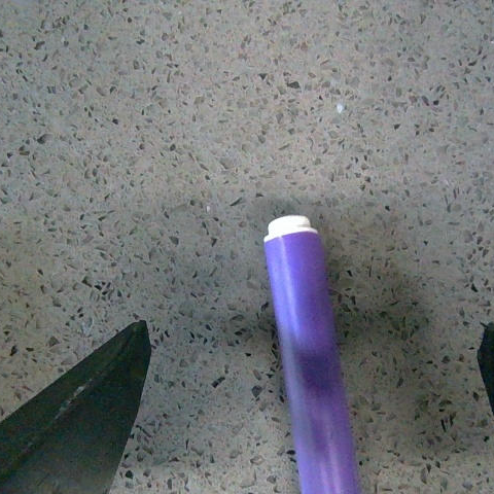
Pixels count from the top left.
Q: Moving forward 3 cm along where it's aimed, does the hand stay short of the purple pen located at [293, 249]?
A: No
